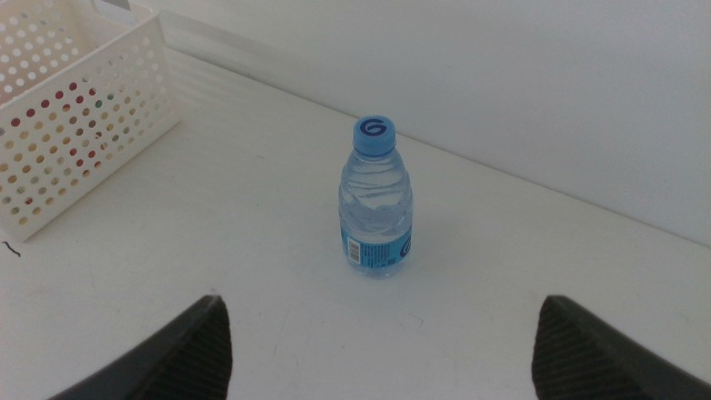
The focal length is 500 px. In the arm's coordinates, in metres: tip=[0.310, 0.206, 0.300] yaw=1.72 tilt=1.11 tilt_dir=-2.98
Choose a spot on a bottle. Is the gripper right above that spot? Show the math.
Bottle: pixel (373, 190)
Where the gripper would land: below the picture
Gap right in the picture ≈ 0.001 m
Gap up in the picture ≈ 0.218 m
Picture right, in the arm's axes = (cos(yaw), sin(yaw)) = (cos(1.72), sin(1.72)) = (-0.149, 0.989)
Picture up, in the arm's axes = (-sin(yaw), cos(yaw)) = (-0.989, -0.149)
Move = gap right · picture right + gap up · picture up = 0.001 · (-0.149, 0.989) + 0.218 · (-0.989, -0.149) = (-0.216, -0.031) m
Goal = tip + move = (0.310, 0.206) + (-0.216, -0.031) = (0.094, 0.175) m
Distance to move = √((-0.216)² + (-0.031)²) = 0.218 m
Lined up (within 0.02 m)? 0.218 ≥ 0.02, so no
